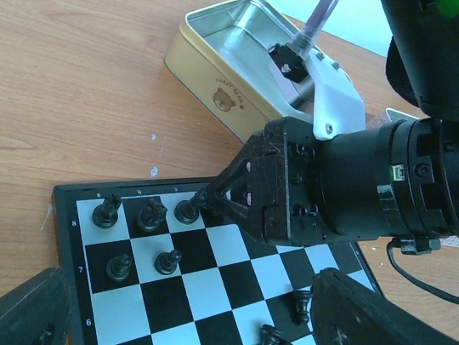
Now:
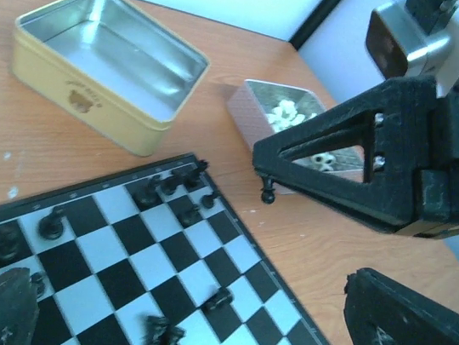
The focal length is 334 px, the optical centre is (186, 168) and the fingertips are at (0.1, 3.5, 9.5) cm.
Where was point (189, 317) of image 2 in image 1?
[302, 338]
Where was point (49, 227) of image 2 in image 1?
[186, 211]
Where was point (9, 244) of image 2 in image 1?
[155, 217]
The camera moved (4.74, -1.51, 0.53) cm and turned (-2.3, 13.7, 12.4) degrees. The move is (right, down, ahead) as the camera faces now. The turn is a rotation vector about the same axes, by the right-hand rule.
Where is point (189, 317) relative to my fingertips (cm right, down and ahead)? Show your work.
Same point in image 1: (302, 338)
Lens distortion: small
Corrected for the turn = (302, 338) rotated by (2.3, -13.7, -12.4) degrees = (246, 294)
Parallax in x = 246 - 189 = 57 px
Pixels from centre = 246 - 186 = 60 px
Depth = (focal length * move right - pixels from centre * move ahead) / parallax = (334 * 4.74 - 60 * 0.53) / 57 = (1583.16 - 31.8) / 57 = 1551.36 / 57 = 27.2 cm
Right of the camera = (x - centre x) * depth / focal length = (189 - 186) * 27.2 / 334 = 0.2 cm
Down from the camera = (y - centre y) * depth / focal length = (317 - 168) * 27.2 / 334 = 12.1 cm
Offset = (right, down, depth) - fingertips = (0.2, 12.1, 27.2) - (0.1, 3.5, 9.5) = (0.1, 8.6, 17.7) cm
Would the fingertips close on that exact spot? no
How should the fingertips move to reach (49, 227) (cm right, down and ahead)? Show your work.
Same point in image 1: (186, 211)
Lens distortion: small
Corrected for the turn = (186, 211) rotated by (2.3, -13.7, -12.4) degrees = (114, 206)
Parallax in x = 114 - 49 = 65 px
Pixels from centre = 114 - 186 = -72 px
Depth = (focal length * move right - pixels from centre * move ahead) / parallax = (334 * 4.74 - (-72) * 0.53) / 65 = (1583.16 - (-38.16)) / 65 = 1621.32 / 65 = 24.9 cm
Right of the camera = (x - centre x) * depth / focal length = (49 - 186) * 24.9 / 334 = -10.2 cm
Down from the camera = (y - centre y) * depth / focal length = (227 - 168) * 24.9 / 334 = 4.4 cm
Offset = (right, down, depth) - fingertips = (-10.2, 4.4, 24.9) - (0.1, 3.5, 9.5) = (-10.3, 0.9, 15.4) cm
Would the fingertips close on that exact spot? no
